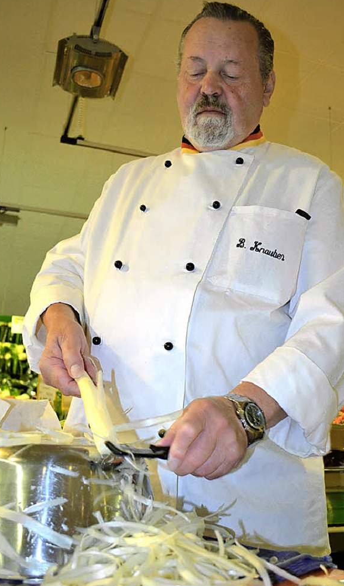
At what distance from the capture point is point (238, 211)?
5.17ft

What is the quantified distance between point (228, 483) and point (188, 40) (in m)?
1.28

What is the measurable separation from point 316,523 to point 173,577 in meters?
0.74

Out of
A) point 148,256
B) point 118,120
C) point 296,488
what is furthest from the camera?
point 118,120

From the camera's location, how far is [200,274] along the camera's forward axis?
1458mm

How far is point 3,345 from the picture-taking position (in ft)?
26.8

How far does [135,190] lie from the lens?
5.85 ft

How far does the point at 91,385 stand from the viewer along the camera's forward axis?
1.14 metres

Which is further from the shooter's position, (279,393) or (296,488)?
(296,488)

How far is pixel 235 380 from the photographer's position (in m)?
1.38

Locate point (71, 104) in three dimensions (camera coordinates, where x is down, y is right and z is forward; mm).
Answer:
(-1750, -938, 5438)

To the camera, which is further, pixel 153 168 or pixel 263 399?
pixel 153 168

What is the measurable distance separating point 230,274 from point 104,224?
1.63 ft

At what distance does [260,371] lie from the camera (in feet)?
3.68

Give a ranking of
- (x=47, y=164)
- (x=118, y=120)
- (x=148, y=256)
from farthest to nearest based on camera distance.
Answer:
(x=47, y=164) > (x=118, y=120) > (x=148, y=256)

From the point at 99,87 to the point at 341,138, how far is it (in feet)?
9.39

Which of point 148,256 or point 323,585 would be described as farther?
point 148,256

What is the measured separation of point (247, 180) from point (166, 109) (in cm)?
410

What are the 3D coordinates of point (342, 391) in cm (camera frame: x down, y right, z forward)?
(22, 39, 131)

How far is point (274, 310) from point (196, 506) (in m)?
0.49

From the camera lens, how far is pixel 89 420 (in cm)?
101

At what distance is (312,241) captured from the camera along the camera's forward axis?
4.87 ft

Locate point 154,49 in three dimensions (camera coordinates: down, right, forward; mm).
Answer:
(-1919, -139, 4617)
